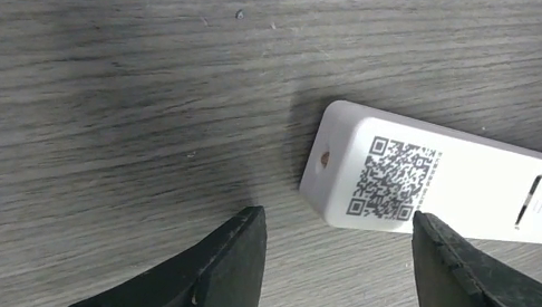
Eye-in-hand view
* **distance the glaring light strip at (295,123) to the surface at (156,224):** Not in frame.
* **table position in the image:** (96,27)
